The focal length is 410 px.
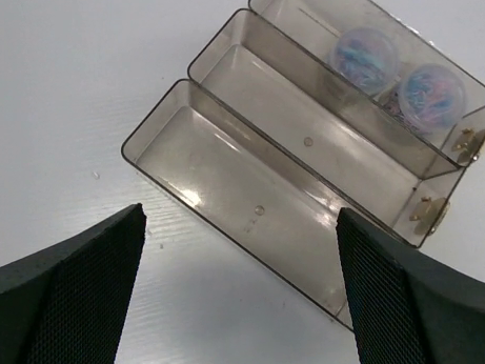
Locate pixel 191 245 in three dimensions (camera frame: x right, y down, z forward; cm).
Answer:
(-4.3, 5.4, 35.4)

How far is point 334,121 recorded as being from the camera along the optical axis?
38.5 centimetres

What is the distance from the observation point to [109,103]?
36.4 centimetres

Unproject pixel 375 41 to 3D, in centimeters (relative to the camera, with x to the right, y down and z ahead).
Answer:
(11.6, -12.2, 34.8)

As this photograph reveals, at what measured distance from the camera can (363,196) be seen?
1.239 ft

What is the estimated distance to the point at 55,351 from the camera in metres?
0.090

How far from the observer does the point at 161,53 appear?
0.376m

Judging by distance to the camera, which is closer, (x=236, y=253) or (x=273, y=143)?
(x=273, y=143)

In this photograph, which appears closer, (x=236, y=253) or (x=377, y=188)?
(x=236, y=253)

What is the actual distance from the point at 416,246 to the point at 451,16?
266 millimetres

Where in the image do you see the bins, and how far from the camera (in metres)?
(268, 195), 0.366 metres

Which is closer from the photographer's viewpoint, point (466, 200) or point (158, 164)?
point (158, 164)

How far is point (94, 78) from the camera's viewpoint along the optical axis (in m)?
0.366

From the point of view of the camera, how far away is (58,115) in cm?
35.8

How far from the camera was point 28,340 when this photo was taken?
0.079 metres

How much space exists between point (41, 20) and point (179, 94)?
0.504 ft

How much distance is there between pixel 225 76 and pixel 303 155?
10.2cm

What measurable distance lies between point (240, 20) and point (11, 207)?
0.803 ft
